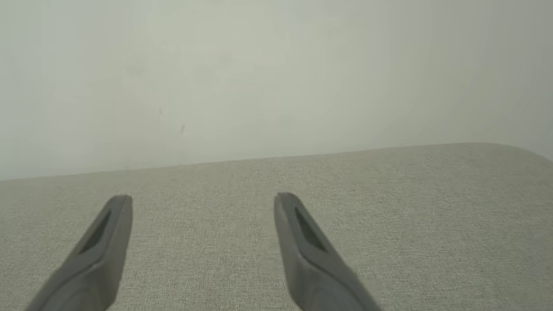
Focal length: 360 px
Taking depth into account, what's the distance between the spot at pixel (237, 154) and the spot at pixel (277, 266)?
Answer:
0.37m
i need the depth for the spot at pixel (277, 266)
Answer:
0.28m
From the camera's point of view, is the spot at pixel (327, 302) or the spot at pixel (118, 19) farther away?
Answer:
the spot at pixel (118, 19)
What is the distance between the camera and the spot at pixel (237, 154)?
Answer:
0.64m
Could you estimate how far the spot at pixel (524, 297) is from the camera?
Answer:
0.26m
